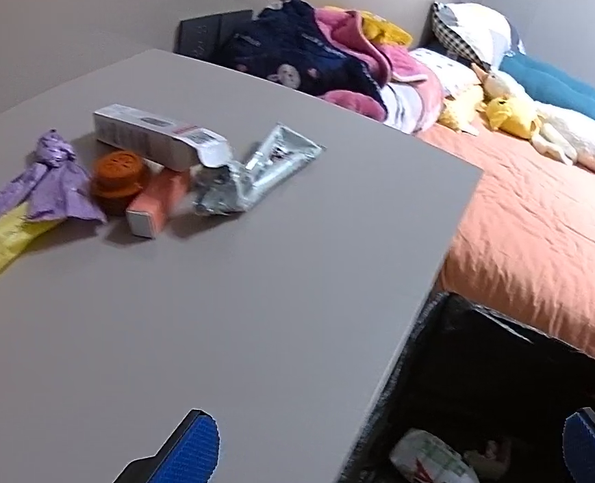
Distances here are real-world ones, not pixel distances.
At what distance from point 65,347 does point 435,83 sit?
3.356 ft

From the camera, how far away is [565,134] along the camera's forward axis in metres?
1.328

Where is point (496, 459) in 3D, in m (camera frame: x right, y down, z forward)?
(0.240, 0.271, 0.433)

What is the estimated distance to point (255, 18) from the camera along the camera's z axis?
2.187 feet

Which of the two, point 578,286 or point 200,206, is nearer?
point 200,206

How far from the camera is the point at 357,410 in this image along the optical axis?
198 mm

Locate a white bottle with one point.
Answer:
(442, 473)

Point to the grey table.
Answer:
(199, 295)

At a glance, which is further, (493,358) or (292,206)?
(493,358)

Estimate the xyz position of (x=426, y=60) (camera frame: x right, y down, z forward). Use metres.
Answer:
(0.458, -0.721, 1.489)

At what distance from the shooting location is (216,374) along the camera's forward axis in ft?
0.668

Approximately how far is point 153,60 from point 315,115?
0.272 metres

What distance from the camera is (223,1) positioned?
63.8cm

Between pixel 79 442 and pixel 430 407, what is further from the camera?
pixel 430 407

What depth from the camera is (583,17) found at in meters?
2.046

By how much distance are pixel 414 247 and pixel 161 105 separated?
306 millimetres

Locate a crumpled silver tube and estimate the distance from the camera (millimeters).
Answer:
[254, 172], 319 millimeters

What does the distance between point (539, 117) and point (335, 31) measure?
3.522 ft

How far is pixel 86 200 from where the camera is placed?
10.52 inches

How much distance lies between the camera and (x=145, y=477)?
7.7 centimetres
